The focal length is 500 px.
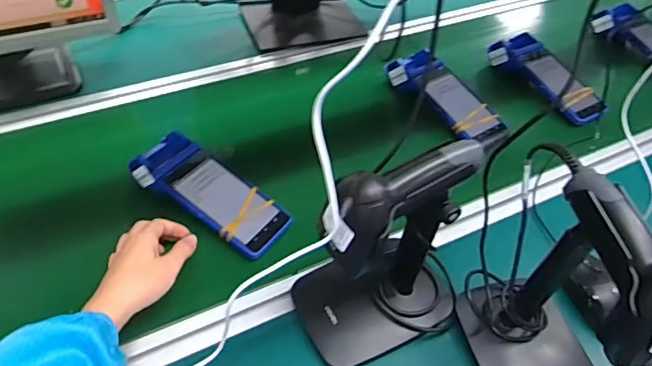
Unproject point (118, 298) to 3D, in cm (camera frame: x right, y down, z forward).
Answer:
(-20.4, 11.3, 48.1)

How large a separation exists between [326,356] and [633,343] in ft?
0.92

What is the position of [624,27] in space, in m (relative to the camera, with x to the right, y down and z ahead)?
(0.609, -0.319, 1.051)

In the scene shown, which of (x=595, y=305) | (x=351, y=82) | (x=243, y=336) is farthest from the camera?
(x=351, y=82)

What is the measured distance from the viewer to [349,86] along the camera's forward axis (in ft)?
3.08

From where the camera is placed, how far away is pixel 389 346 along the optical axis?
0.54 m

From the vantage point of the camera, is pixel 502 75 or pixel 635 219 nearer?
pixel 635 219

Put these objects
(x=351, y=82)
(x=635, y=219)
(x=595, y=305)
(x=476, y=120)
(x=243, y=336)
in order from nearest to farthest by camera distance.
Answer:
(x=635, y=219), (x=243, y=336), (x=595, y=305), (x=476, y=120), (x=351, y=82)

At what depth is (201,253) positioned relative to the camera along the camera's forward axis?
0.61 metres

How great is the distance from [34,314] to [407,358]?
0.85m

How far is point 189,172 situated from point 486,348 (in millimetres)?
425

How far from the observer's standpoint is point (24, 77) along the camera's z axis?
0.81 meters

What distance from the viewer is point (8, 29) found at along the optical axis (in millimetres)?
750

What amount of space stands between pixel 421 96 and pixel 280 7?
362mm

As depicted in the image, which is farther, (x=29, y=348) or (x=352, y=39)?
(x=352, y=39)

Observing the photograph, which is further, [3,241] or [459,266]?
[3,241]

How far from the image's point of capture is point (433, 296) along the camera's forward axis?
57.9cm

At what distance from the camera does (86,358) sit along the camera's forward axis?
42.0 centimetres

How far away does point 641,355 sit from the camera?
1.262 ft

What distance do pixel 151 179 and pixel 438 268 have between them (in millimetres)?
378

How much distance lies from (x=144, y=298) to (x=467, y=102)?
0.58m

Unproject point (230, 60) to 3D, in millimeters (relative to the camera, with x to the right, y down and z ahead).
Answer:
(-178, -226, 922)

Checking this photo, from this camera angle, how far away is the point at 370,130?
0.92 meters
